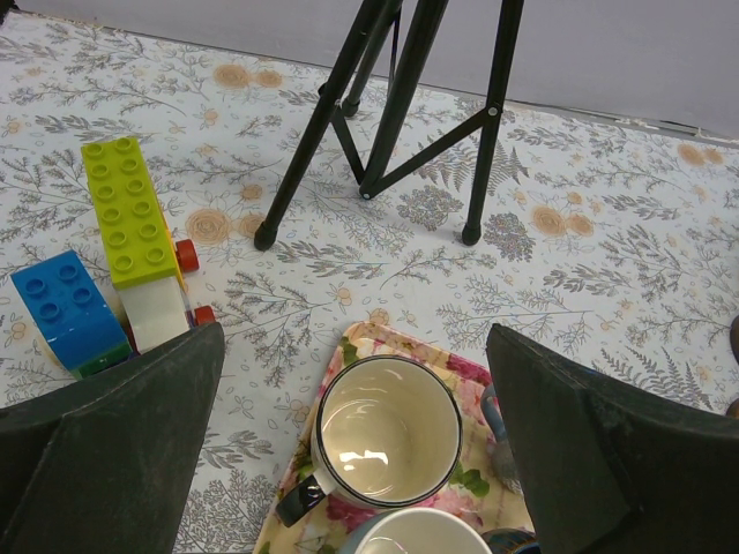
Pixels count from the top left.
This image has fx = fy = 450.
Input: Seen in this image, does the light blue cup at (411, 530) lie left or right of the gripper?
Output: right
Input: In image coordinates, must the cream mug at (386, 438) move up or down to reach the light blue cup?
Output: down
Input: Is the hand placed to the left of the tray at (476, 496)?
Output: yep
